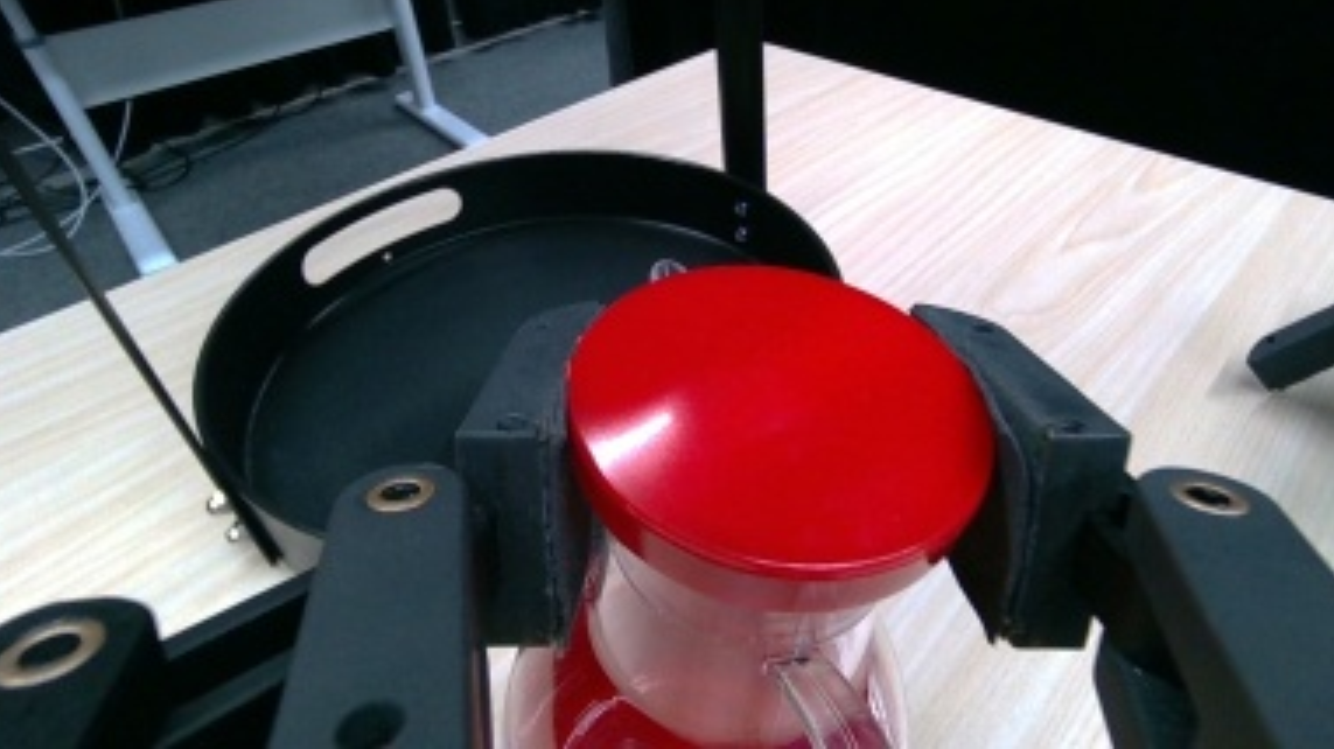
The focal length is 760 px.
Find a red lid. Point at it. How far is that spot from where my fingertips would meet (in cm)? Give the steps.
Where the fingertips would meet: pixel (754, 379), depth ≈ 11.4 cm
Red lid: pixel (779, 414), depth ≈ 8.1 cm
Ahead = object depth - fingertip depth = 8.1 - 11.4 = -3.3 cm
Right of the fingertips ≈ 0.0 cm
Down from the fingertips ≈ 0.2 cm
Total distance = √(ahead² + right² + down²) = √((-3.3)² + 0.0² + 0.2²) = 3.3 cm
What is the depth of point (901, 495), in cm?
7.3
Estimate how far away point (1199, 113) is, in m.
0.798
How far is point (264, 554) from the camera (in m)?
0.252
